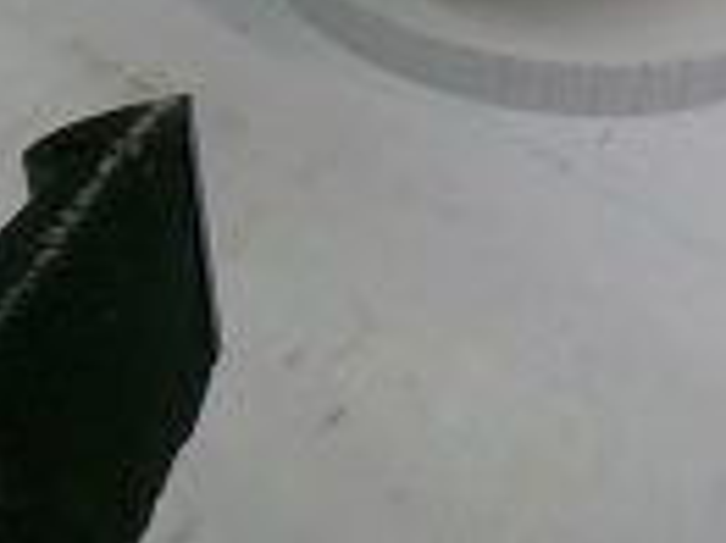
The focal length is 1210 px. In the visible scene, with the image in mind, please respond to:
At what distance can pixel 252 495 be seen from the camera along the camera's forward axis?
0.21 metres

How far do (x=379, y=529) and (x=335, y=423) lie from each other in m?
0.02

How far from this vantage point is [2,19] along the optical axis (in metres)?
0.28

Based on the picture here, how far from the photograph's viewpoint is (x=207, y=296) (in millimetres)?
118

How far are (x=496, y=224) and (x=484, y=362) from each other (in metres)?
0.03

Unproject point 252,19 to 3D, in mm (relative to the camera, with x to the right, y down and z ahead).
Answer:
(-24, -57, 278)

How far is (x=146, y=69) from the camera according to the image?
0.878 feet

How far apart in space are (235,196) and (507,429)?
0.07 m

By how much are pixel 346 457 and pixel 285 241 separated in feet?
0.16

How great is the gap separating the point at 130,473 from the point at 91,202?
2.1 cm

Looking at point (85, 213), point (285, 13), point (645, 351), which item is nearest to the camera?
point (85, 213)

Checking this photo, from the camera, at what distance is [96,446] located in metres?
0.09

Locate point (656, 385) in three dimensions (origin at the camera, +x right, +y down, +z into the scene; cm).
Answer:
(5.5, 2.1, 22.0)

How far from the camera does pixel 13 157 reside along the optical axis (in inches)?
9.93

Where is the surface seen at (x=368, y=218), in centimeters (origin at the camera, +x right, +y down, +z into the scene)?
(0.2, -1.1, 24.5)

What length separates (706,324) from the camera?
0.23 m

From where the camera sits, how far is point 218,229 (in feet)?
0.80

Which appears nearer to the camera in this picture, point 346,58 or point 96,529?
point 96,529

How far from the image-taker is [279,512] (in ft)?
0.68

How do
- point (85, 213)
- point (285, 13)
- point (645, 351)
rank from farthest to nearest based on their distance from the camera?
point (285, 13), point (645, 351), point (85, 213)

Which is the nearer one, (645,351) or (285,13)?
(645,351)
